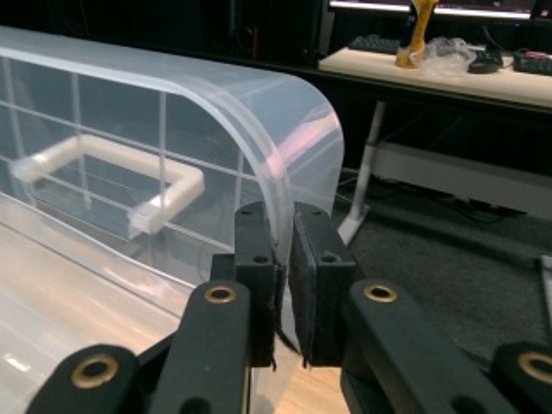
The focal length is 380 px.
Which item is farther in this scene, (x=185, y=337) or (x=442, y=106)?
(x=442, y=106)

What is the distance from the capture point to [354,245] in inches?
60.83

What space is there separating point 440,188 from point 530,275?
45.9 cm

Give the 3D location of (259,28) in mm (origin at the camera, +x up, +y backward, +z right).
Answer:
(756, -1582, -72)

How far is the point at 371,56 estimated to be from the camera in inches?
43.75

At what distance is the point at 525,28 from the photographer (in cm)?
113.3

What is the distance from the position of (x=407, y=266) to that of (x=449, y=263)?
168mm

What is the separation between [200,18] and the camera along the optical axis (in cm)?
150.3

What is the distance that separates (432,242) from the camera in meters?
1.591

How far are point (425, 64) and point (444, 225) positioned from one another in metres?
0.921

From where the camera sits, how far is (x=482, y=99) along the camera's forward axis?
804 millimetres

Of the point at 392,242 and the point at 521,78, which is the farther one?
the point at 392,242

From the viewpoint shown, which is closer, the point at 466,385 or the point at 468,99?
the point at 466,385

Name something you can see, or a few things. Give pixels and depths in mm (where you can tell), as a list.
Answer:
- white handle [137,159]
- desk [487,78]: 959 mm

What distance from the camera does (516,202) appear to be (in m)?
1.369

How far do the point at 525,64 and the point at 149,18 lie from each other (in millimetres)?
1402

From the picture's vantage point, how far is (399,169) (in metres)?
1.489

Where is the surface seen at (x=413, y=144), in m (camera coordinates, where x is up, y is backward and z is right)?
(0.257, -1.575, 0.556)
